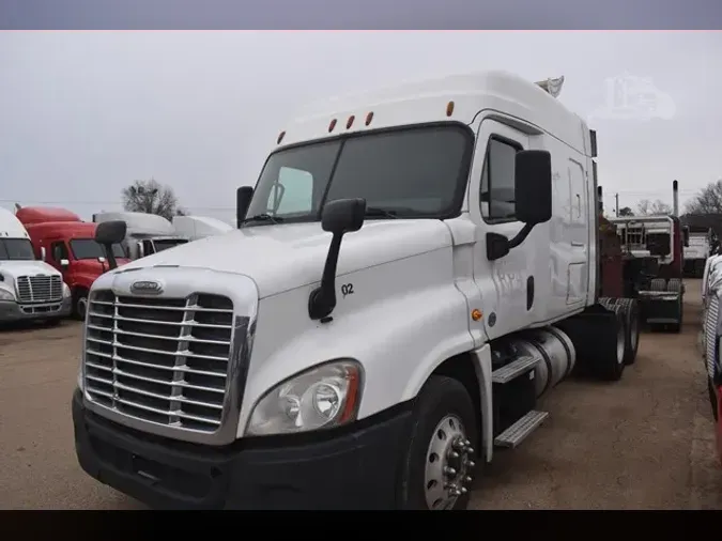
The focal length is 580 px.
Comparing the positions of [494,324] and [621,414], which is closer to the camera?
[494,324]

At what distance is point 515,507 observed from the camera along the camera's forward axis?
3.68 metres

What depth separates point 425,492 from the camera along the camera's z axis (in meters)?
2.89

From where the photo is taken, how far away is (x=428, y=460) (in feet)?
9.69

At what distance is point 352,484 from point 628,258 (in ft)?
33.5

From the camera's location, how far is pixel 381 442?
8.57 feet

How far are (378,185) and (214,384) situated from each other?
179cm

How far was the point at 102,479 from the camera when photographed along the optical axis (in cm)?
302

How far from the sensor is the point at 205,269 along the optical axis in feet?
8.94

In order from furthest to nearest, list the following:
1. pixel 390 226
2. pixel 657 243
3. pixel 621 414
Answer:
pixel 657 243 > pixel 621 414 > pixel 390 226

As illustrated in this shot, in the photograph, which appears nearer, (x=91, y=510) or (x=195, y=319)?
(x=195, y=319)

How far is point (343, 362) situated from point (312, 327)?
0.25 metres

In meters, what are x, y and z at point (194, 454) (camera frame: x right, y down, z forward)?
(-0.75, 0.83, 2.62)

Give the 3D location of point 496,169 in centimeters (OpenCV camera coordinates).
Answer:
(93, -69, 400)

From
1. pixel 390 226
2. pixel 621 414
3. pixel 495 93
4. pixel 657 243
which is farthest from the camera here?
pixel 657 243

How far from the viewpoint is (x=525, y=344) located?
15.9 ft

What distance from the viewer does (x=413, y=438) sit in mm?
2781

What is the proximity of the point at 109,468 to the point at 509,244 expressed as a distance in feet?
8.83

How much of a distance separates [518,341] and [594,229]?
7.35 ft

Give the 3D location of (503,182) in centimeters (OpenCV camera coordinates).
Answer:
(100, -62, 407)

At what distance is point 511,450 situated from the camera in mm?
4715

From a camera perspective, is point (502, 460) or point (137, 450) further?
point (502, 460)

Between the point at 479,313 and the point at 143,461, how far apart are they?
207 centimetres
